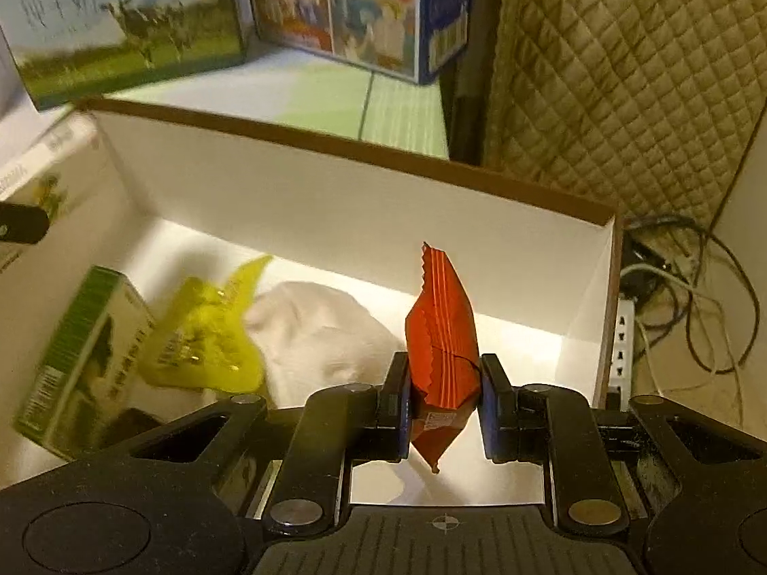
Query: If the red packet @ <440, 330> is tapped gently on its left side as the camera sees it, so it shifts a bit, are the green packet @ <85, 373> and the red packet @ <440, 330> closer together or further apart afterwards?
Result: further apart
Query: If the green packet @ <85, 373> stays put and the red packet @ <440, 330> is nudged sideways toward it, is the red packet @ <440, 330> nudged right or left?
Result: left
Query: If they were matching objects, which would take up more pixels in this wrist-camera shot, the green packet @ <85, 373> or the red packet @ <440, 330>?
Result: the red packet
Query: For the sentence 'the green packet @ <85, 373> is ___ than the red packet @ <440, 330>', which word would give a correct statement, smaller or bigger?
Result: bigger
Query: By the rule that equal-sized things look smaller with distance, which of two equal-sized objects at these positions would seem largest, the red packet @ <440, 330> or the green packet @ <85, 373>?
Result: the red packet
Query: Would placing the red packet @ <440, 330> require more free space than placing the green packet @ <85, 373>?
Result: no
